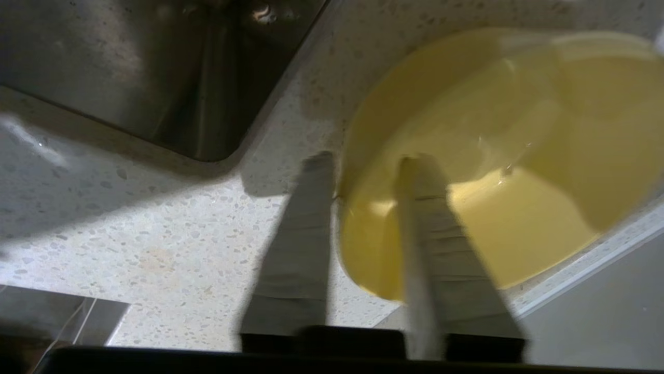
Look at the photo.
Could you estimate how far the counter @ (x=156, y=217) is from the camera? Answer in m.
Around 0.158m.

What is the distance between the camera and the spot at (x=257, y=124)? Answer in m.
Around 0.147m.

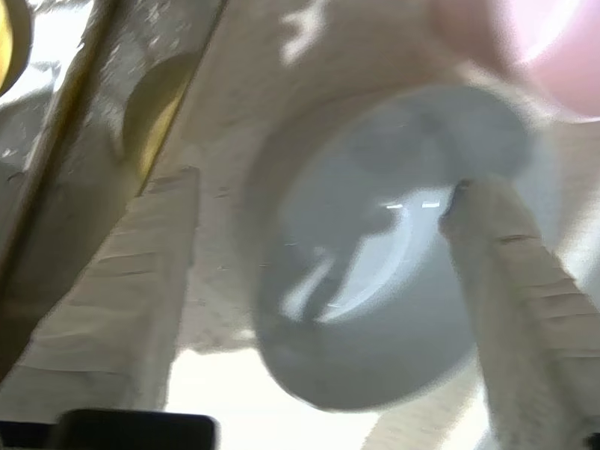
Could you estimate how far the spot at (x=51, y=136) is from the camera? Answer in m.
Around 0.328m.

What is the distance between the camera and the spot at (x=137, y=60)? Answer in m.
Around 0.334m.

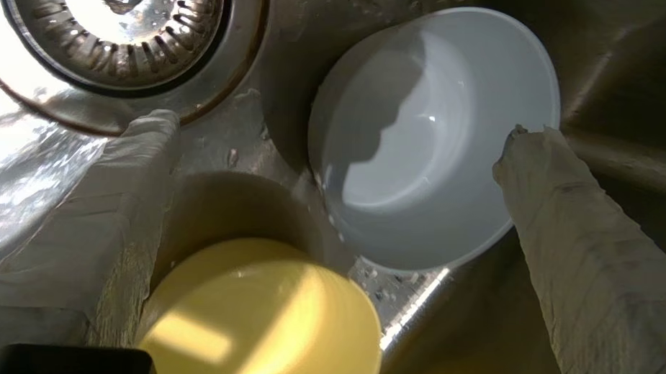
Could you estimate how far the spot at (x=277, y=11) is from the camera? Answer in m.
Around 0.204m.

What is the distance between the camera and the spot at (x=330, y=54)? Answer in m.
Around 0.222m.

